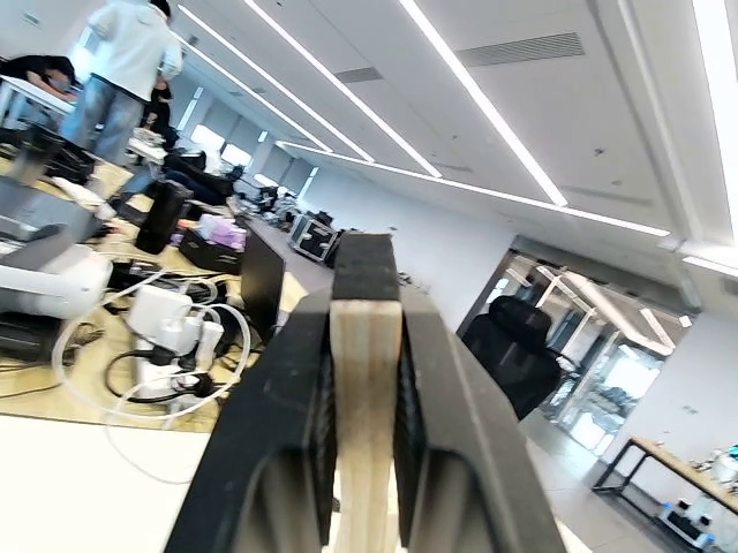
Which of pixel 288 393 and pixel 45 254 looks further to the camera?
pixel 45 254

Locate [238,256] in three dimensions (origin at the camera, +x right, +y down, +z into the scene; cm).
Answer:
(-45.3, -10.4, 122.3)

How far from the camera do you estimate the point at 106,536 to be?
317 millimetres

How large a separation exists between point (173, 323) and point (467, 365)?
598 mm

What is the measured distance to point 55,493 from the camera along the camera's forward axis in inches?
12.76

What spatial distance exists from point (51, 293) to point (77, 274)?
0.052 metres

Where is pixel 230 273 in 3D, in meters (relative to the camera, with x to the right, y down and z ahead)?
(-0.473, -0.042, 1.202)

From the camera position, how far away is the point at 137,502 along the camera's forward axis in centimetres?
36.0

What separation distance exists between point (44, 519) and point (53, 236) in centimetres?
39.6

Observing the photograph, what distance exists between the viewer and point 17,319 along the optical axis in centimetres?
45.9

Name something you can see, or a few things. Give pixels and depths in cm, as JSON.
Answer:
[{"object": "wooden leg", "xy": [363, 381], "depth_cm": 7.4}]

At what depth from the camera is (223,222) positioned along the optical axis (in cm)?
119.8

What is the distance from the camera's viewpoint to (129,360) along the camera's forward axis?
0.553m

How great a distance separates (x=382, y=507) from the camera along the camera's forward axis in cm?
9.4

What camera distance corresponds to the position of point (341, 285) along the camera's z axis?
0.236 ft

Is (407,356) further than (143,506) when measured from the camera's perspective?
No

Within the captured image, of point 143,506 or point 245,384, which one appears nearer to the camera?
point 245,384

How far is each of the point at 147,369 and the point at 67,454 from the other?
0.545 feet
